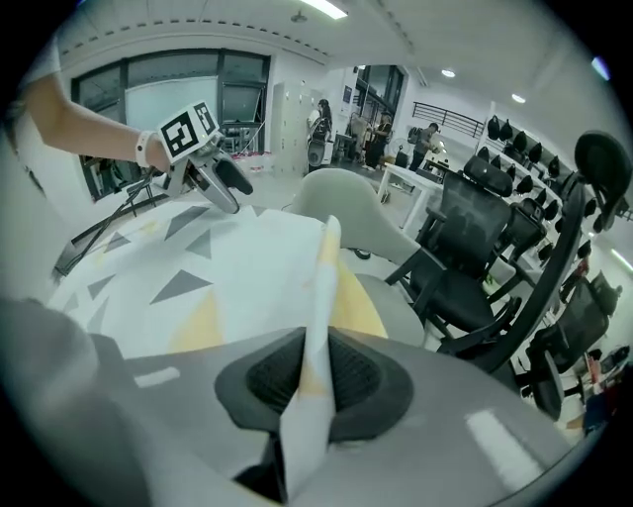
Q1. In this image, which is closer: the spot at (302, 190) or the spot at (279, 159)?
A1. the spot at (302, 190)

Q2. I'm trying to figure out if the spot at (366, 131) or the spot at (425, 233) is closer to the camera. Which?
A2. the spot at (425, 233)

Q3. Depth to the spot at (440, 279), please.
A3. 39.3 cm

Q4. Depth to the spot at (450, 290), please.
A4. 55.7 cm

